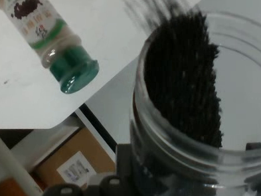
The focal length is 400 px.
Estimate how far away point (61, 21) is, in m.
0.325
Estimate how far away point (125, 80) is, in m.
0.954
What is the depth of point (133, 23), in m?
0.601
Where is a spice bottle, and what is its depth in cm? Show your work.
Pixel: (45, 35)
Edges: (28, 43), (61, 18)
Span in the image = sqrt((61 - 28)^2 + (43 - 18)^2) = 41 px
Actual span: about 3.4 cm
Depth = focal length * actual span / span in the image = 400 * 3.4 / 41 = 33.2 cm
